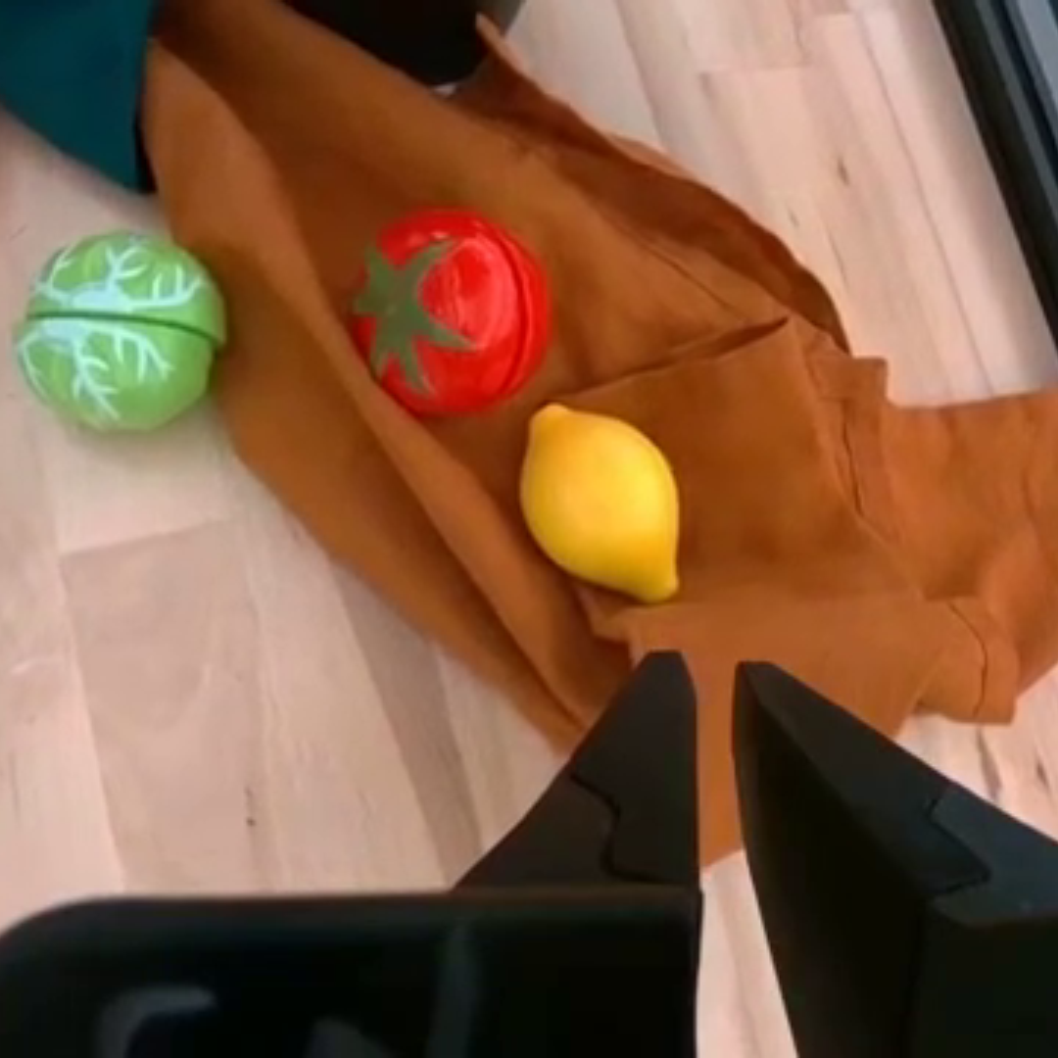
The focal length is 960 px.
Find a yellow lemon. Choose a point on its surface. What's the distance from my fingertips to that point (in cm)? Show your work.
Where the fingertips would meet: pixel (705, 697), depth ≈ 10.9 cm
Yellow lemon: pixel (595, 480), depth ≈ 25.8 cm
Ahead = object depth − fingertip depth = 25.8 − 10.9 = 14.9 cm
Right of the fingertips ≈ -1.5 cm
Down from the fingertips ≈ -3.3 cm
Straight-line distance = √(ahead² + right² + down²) = √(14.9² + (-1.5)² + (-3.3)²) = 15.3 cm
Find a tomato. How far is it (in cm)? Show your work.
Location: (451, 321)
Opposite edges: (451, 210), (451, 412)
Span in pixels = 412 − 210 = 202 px
Real span ≈ 5.3 cm
Distance from the camera = focal length × real span / span in pixels = 960 × 5.3 / 202 = 25.2 cm
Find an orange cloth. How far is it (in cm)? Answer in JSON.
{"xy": [921, 542], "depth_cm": 31.6}
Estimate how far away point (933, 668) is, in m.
0.272
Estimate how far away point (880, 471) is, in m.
0.316
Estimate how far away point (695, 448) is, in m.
0.290
